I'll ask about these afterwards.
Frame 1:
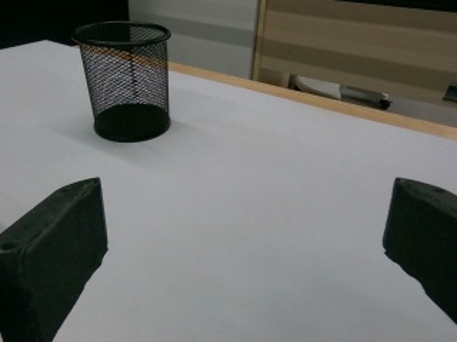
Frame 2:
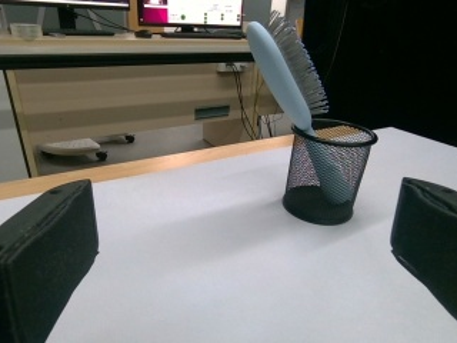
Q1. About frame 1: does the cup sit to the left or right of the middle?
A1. Left

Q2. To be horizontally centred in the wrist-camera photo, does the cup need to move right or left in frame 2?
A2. Left

